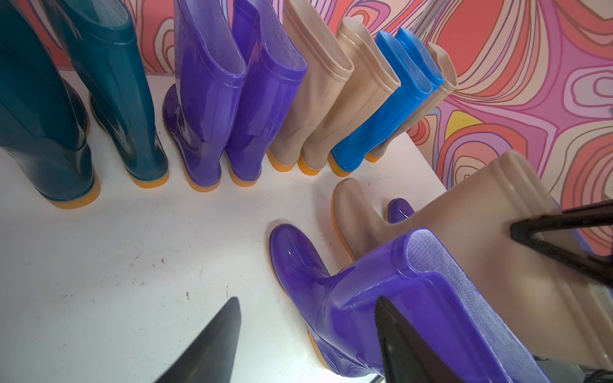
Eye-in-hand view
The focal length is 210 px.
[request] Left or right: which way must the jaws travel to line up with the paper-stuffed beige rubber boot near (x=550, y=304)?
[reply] Right.
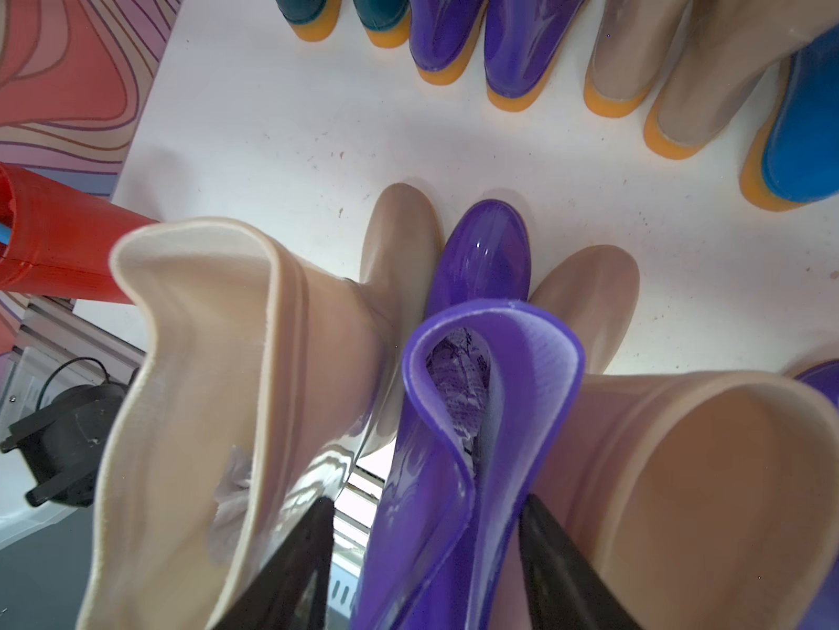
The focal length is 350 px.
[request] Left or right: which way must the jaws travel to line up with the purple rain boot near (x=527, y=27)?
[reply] Right.
